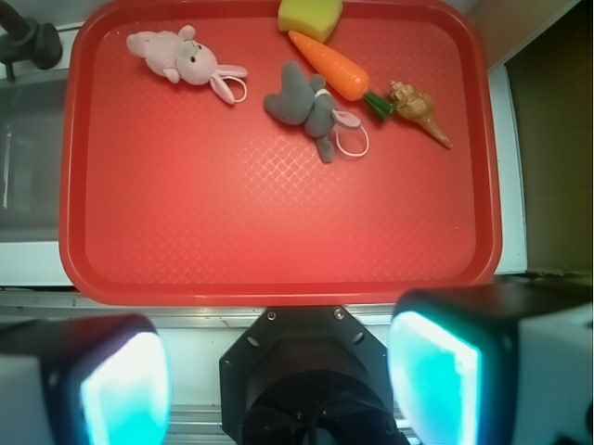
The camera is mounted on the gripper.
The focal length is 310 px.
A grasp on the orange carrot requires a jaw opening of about 2.5 centimetres.
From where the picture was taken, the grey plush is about 25.1 centimetres away.
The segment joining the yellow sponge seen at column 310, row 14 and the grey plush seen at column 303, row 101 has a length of 9.2 centimetres.
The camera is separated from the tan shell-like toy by 27.0 centimetres.
